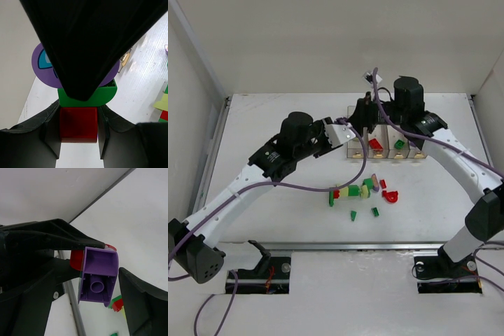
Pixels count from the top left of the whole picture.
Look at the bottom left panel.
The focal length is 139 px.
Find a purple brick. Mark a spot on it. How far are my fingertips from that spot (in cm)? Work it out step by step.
Where the fingertips would meet: pixel (87, 270), depth ≈ 14.9 cm
Purple brick: pixel (98, 267), depth ≈ 13.4 cm
Ahead = object depth - fingertip depth = 13.4 - 14.9 = -1.5 cm
Right of the fingertips ≈ 1.1 cm
Down from the fingertips ≈ -0.5 cm
Distance = sqrt(ahead^2 + right^2 + down^2) = sqrt((-1.5)^2 + 1.1^2 + (-0.5)^2) = 1.9 cm
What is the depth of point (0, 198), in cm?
58.8
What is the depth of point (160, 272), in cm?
40.1
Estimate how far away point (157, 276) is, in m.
0.402
